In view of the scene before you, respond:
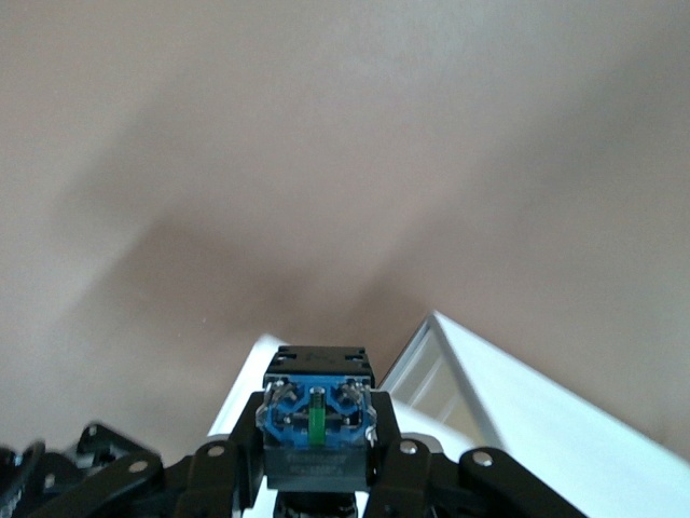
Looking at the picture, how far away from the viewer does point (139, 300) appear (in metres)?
0.47

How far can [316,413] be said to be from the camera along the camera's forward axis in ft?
0.41

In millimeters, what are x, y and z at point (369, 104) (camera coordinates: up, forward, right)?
(156, 415, 22)

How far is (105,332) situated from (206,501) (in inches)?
18.24

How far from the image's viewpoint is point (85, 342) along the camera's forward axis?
481mm

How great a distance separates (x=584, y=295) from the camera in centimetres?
45.7

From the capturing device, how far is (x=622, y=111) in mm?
410

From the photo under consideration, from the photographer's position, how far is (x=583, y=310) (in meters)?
0.46

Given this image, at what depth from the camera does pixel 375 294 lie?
46.2cm

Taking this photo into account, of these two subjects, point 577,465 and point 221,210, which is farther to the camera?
point 221,210

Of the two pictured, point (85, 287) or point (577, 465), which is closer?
point (577, 465)

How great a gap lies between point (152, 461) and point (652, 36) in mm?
518

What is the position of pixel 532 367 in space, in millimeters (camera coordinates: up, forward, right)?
(-123, 478, 212)

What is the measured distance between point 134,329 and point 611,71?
571mm

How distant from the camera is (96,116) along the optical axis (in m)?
0.42

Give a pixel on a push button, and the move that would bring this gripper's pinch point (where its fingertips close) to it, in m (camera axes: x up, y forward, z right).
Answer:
(318, 414), offset (0.014, -0.039, 0.002)

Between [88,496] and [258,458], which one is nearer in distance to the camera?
[88,496]

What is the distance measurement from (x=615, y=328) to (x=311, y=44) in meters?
0.45
